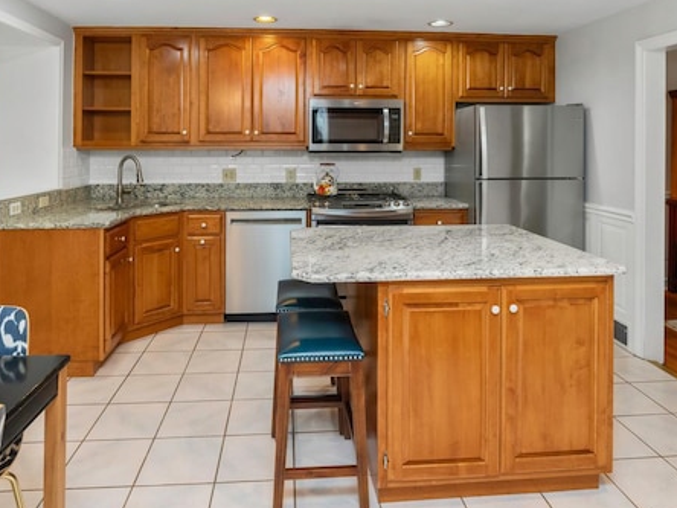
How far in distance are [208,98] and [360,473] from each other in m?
3.25

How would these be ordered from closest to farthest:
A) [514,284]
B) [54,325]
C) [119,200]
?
[514,284], [54,325], [119,200]

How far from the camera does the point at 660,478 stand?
8.10ft

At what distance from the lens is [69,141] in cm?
443

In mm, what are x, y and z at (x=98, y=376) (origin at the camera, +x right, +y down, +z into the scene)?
(-1354, 686, 3599)

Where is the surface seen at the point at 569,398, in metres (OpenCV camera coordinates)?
(0.80, 0.50, 2.26)

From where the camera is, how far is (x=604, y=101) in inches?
167

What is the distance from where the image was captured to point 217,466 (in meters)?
2.55

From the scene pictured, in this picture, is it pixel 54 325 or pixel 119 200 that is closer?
pixel 54 325

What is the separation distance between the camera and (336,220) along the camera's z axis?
449 cm

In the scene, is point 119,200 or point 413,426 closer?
point 413,426

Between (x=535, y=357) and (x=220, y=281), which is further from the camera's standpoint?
(x=220, y=281)

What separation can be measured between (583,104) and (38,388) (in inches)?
163

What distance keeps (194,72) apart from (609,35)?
2.84 m

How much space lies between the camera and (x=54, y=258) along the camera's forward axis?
11.6ft

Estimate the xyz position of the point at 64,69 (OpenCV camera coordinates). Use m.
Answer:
(-1.88, -1.27, 4.30)

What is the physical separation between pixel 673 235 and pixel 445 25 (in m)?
2.98

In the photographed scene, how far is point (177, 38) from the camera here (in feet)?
14.9

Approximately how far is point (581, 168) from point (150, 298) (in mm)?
3106

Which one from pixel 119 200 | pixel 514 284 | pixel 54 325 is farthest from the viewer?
pixel 119 200

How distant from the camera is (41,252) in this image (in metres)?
3.53

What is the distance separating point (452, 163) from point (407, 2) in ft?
5.06

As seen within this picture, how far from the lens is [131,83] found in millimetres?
4569
